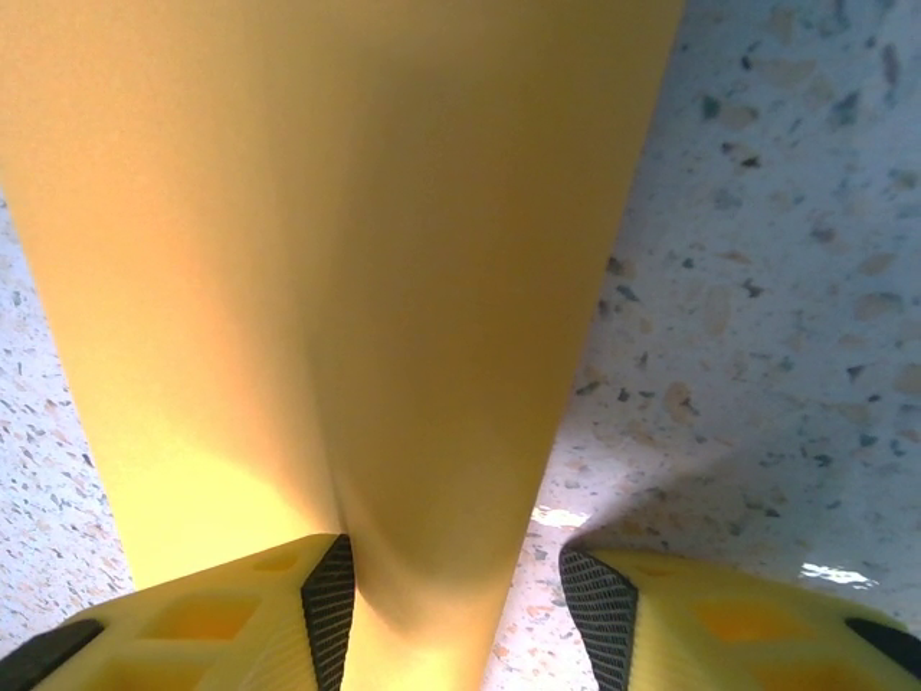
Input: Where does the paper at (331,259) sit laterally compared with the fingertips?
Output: Left 18 millimeters.
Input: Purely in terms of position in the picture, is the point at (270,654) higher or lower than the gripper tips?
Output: Lower.
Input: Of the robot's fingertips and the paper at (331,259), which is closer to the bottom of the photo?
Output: The robot's fingertips.
